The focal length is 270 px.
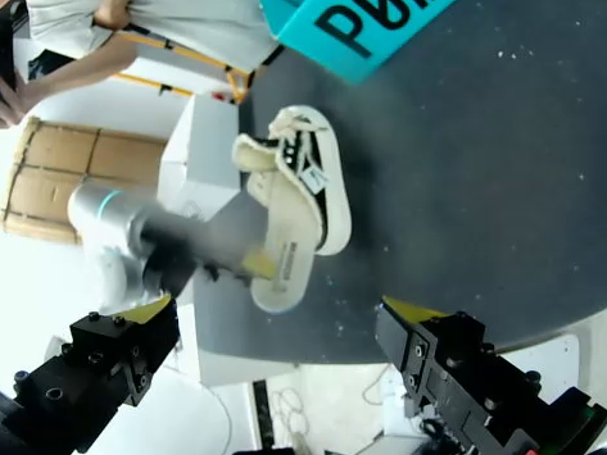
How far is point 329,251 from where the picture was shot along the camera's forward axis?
1.206 feet

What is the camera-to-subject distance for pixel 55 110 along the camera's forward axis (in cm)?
124.1

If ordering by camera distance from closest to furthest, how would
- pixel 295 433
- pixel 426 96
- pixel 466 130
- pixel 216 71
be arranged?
pixel 466 130
pixel 426 96
pixel 295 433
pixel 216 71

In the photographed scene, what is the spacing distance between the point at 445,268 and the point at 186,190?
0.557 meters

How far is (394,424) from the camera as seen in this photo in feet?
2.796

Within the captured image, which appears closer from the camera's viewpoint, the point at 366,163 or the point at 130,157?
the point at 366,163

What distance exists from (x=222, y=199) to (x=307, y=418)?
1432 millimetres

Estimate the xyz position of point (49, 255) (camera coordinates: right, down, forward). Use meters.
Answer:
(-1.490, 0.210, 1.073)

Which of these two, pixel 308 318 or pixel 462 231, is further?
pixel 308 318

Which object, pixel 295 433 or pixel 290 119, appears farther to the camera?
pixel 295 433

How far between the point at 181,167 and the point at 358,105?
71.7 centimetres

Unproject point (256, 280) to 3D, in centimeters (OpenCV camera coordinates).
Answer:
(-5.7, 6.4, 32.2)

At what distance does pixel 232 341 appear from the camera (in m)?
0.594

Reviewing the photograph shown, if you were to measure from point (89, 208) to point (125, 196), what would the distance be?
0.252ft

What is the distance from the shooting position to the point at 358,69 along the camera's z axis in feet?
1.140

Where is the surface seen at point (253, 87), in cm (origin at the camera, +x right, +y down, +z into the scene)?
(-13.3, -38.7, 67.1)

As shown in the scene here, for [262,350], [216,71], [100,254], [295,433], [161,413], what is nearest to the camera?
[100,254]

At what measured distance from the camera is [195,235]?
0.317m

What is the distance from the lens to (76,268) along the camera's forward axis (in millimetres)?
1176

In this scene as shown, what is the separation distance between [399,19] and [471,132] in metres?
0.181

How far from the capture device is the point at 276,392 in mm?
1597

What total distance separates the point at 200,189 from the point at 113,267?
30.1cm

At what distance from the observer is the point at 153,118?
1762 mm
